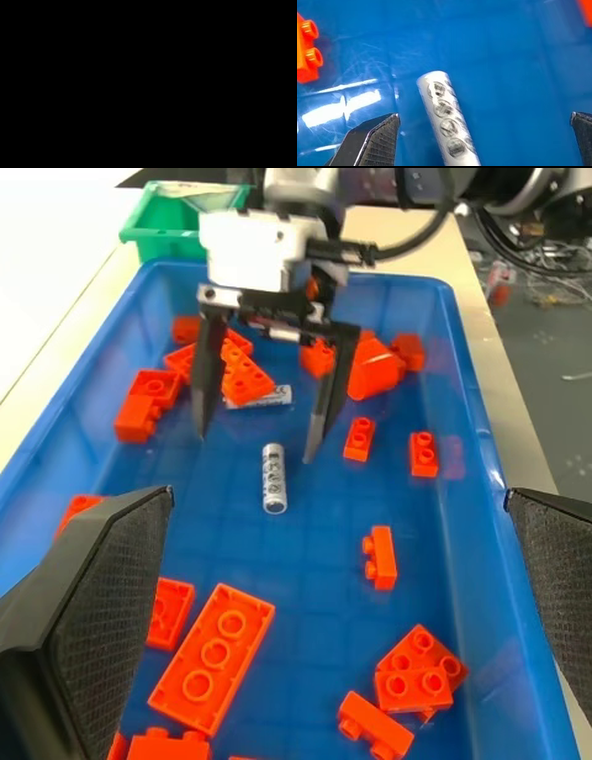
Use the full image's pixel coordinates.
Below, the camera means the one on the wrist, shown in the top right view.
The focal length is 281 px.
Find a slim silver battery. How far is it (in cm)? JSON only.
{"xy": [450, 136], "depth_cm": 11.9}
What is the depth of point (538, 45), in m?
0.140
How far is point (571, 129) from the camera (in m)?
0.127
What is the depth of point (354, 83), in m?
0.142
